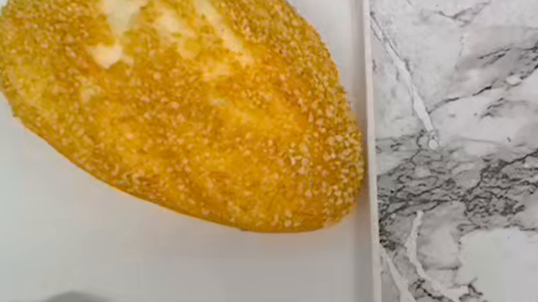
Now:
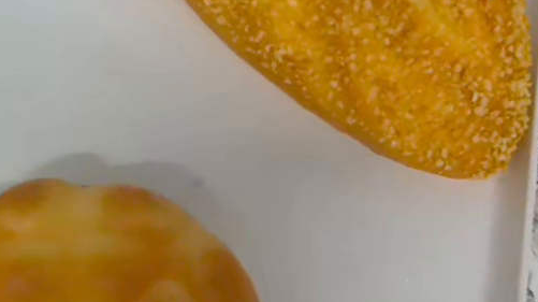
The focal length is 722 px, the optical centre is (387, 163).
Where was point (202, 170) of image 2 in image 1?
[106, 288]
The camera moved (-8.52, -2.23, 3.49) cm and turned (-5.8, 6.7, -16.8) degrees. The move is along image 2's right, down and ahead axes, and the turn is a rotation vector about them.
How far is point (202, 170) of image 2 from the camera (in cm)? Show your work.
Same point in image 1: (106, 288)
Lens distortion: small, but non-square pixels can throw off triangulation
Estimated depth ≈ 22.9 cm
